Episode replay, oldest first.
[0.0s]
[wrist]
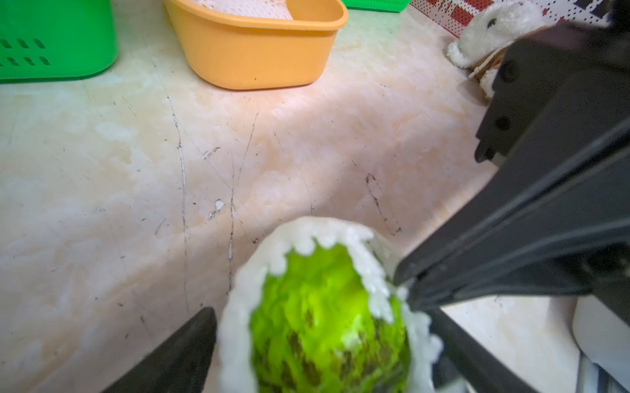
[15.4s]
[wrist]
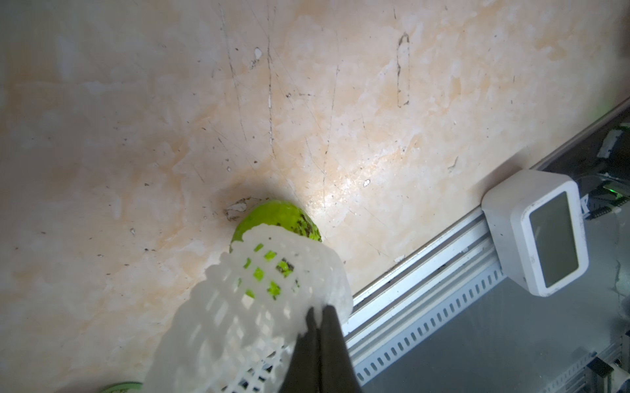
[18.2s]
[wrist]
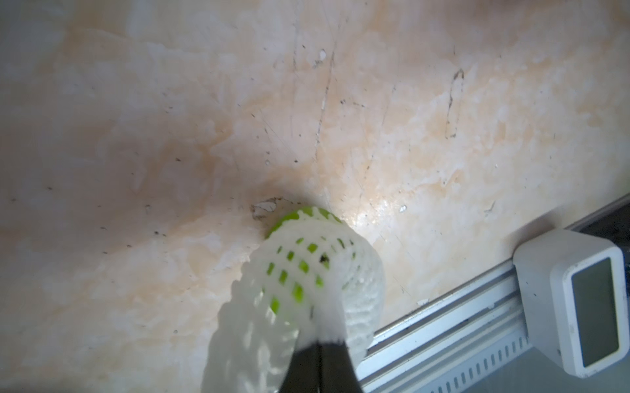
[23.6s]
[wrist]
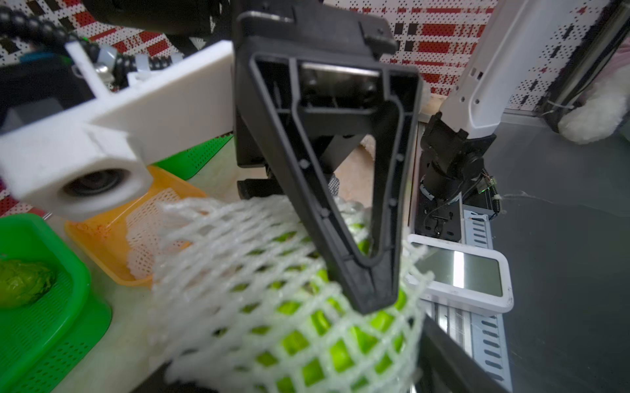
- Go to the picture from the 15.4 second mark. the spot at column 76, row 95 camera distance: 150 mm
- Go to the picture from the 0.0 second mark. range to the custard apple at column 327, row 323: 64 mm
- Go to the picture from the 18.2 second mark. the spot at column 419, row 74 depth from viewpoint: 191 mm
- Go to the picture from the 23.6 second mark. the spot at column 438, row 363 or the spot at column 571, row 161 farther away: The spot at column 571, row 161
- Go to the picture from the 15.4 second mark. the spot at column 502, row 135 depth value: 253 mm
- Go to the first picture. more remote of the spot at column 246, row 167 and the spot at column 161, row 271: The spot at column 246, row 167
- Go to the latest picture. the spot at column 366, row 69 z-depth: 74 mm
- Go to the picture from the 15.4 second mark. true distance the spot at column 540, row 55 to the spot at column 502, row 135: 84 mm
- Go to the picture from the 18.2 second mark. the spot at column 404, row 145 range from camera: 199 mm
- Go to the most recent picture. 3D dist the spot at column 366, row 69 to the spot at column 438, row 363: 91 mm
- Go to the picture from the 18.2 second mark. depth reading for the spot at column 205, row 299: 181 mm
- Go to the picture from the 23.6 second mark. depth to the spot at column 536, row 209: 396 mm
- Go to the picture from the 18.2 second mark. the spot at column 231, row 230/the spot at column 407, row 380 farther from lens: The spot at column 407, row 380
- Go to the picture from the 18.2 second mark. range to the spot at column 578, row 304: 216 mm
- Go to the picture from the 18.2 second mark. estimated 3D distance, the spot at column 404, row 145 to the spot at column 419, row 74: 57 mm
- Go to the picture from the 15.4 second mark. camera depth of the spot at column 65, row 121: 153 mm
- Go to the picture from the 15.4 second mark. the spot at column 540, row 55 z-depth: 237 mm
